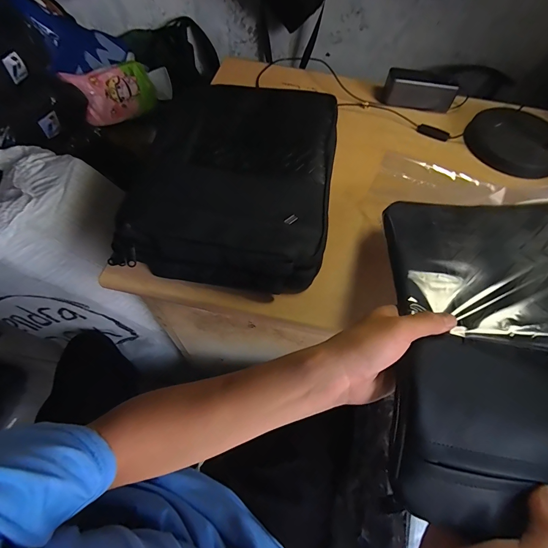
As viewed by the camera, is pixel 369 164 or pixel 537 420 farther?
pixel 369 164

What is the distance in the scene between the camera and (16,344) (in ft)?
3.667

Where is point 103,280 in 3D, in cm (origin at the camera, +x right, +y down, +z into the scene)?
(-21.9, 0.8, 41.2)

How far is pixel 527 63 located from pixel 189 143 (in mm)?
1212

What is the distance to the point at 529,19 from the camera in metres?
0.936

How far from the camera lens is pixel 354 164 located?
533mm

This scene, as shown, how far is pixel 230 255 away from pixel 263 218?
0.227ft

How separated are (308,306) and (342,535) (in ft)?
1.424

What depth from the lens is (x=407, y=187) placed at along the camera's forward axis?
51.1 cm

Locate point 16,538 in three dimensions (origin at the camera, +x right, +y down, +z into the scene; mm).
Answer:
(-151, 154, 189)

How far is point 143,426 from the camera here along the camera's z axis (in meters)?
0.279

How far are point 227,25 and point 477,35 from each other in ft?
2.665

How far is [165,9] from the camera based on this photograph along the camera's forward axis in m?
1.051

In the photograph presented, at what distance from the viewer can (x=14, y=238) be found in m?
0.550

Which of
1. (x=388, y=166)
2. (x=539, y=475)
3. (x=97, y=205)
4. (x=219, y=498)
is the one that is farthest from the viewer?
(x=97, y=205)

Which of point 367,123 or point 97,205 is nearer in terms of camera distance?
point 367,123

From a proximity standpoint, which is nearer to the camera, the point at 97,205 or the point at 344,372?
the point at 344,372

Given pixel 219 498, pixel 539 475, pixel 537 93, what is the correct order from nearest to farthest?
pixel 539 475 < pixel 219 498 < pixel 537 93

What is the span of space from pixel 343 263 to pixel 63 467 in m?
0.353

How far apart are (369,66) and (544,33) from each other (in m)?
0.513

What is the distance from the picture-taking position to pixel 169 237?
0.385m

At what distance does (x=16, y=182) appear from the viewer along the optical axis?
592 mm

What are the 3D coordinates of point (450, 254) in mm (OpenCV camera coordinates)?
(194, -21, 348)
